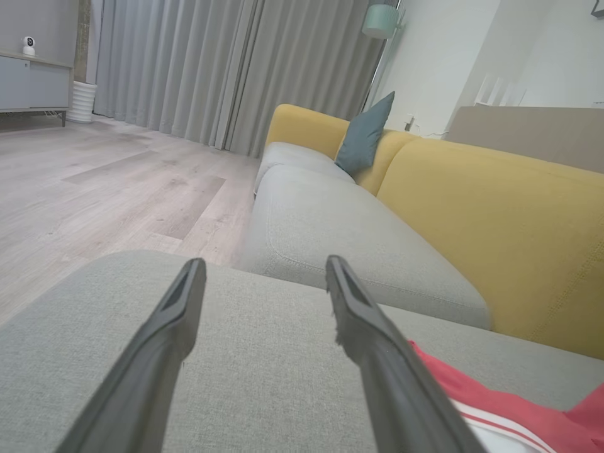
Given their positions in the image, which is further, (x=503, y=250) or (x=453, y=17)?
(x=453, y=17)

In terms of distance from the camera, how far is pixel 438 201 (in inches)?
45.43

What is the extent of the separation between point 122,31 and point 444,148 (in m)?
3.60

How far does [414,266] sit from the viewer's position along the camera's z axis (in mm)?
744

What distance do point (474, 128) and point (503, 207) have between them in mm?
954

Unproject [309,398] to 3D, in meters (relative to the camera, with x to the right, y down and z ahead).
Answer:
(0.007, 0.153, 0.269)

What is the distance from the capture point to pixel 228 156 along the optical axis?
325.1 cm

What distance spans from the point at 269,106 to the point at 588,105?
2.84 metres

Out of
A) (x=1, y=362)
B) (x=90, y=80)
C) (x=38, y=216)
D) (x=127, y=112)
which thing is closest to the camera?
(x=1, y=362)

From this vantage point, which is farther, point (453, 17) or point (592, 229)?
point (453, 17)

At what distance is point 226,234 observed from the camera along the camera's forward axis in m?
1.44

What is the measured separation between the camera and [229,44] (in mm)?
3312

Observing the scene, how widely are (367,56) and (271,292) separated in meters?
3.73

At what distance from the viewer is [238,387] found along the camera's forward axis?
255 mm

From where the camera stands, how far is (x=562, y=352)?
0.57 m

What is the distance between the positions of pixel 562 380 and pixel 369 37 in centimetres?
378.8

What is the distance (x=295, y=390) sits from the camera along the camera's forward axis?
0.27m

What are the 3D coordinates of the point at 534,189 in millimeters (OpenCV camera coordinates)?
(558, -88, 801)

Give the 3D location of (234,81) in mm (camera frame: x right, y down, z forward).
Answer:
(-751, -1609, 3399)

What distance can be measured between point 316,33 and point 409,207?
2882 millimetres

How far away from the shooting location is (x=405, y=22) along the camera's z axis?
10.121 feet

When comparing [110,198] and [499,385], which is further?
[110,198]

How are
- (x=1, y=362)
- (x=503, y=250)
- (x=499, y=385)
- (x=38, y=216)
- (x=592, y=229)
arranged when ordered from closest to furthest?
(x=1, y=362) → (x=499, y=385) → (x=592, y=229) → (x=503, y=250) → (x=38, y=216)
